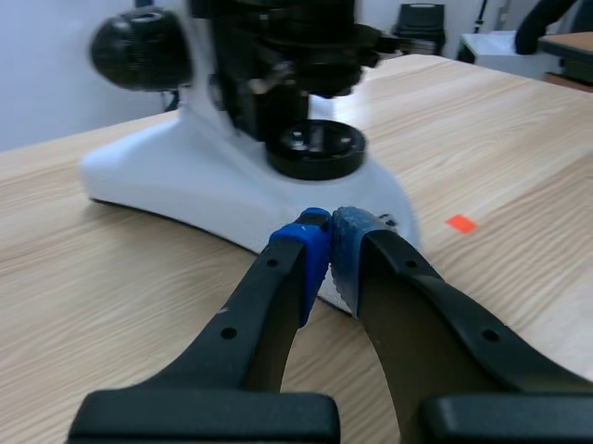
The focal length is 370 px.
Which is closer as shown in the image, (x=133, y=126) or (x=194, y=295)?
(x=194, y=295)

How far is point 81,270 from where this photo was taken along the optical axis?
0.856ft

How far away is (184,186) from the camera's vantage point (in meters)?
0.258

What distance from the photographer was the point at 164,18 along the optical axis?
0.237m

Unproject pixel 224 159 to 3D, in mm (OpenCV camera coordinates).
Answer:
(-52, -48, 252)

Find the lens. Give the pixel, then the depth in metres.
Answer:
[316, 150], 0.213 metres

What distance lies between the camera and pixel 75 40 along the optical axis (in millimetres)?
1071

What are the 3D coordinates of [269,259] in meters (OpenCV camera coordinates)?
(-0.008, 0.008, 0.093)

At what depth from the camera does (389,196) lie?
22.1 centimetres

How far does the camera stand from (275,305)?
0.256ft

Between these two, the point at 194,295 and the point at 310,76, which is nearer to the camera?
the point at 310,76

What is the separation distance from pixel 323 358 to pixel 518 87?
0.561 metres

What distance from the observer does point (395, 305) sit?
9.0 cm

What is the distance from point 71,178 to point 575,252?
452mm

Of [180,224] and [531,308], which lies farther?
[180,224]

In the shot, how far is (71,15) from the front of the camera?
104.1 cm

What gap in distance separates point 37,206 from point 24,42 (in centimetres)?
97.9

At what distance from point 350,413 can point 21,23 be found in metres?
1.283
